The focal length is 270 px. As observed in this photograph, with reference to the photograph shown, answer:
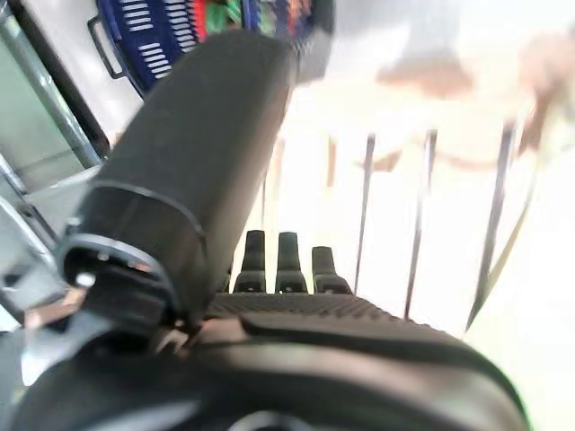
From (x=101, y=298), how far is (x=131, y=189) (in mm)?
21

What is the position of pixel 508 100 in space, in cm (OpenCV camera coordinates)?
(25.9, -12.4, 28.5)

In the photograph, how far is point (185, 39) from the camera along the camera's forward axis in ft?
2.500

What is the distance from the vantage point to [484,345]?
1.076ft

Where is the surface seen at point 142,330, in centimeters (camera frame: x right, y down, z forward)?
(-2.2, 2.1, 5.0)

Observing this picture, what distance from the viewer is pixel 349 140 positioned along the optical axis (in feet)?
1.349

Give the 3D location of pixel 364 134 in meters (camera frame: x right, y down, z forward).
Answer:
(0.145, -0.120, 0.394)

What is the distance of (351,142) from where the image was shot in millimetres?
408

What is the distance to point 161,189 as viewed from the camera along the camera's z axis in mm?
53

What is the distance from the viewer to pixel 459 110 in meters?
0.316

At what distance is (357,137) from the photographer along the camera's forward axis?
0.402m

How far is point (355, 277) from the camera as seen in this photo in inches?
16.96

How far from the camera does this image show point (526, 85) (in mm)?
271
